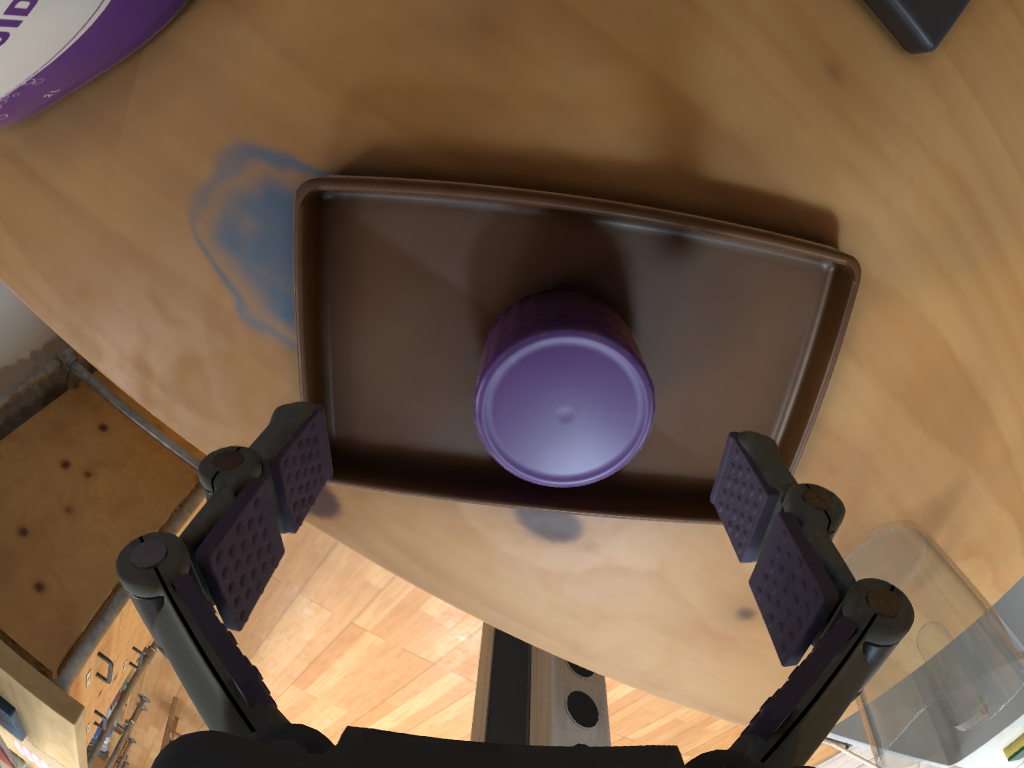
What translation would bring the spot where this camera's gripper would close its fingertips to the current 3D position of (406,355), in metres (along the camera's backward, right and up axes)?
(-0.060, -0.043, 0.029)

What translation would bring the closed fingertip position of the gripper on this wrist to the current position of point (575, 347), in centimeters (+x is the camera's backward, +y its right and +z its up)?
(-1.3, 1.5, 2.9)

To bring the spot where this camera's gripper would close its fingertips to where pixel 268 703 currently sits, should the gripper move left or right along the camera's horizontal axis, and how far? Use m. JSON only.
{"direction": "left", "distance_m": 0.040}

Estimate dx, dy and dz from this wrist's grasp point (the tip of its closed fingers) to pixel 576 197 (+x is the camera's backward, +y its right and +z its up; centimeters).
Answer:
(-2.5, 1.7, 7.8)

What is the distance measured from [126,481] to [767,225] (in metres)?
1.287

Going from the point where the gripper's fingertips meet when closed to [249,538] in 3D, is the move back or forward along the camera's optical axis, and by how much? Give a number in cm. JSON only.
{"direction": "back", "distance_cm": 4.3}

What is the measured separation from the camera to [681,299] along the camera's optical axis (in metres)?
0.184

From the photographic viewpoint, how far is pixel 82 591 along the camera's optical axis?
2.388ft

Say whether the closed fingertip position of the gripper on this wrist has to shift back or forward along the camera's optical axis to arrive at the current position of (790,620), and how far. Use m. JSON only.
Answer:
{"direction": "back", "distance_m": 0.050}

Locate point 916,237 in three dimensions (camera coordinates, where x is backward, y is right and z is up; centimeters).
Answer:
(-17.0, 16.7, 6.0)

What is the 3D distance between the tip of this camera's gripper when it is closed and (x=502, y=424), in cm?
2.6

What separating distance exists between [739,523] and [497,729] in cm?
71.8

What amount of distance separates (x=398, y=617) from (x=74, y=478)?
104.4 cm

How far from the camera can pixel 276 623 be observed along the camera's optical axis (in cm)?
161.8

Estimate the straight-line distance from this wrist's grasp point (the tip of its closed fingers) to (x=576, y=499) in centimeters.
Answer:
8.2

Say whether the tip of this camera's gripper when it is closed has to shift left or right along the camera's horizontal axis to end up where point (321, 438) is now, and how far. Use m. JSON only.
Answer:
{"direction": "left", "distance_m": 0.054}

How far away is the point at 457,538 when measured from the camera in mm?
242

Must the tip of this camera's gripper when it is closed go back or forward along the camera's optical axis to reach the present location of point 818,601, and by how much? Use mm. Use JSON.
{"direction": "back", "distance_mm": 58}

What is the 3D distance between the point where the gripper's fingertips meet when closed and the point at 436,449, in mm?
85

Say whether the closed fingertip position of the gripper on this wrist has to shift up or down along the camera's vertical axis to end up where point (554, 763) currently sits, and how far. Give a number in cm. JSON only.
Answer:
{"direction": "down", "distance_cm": 2.2}
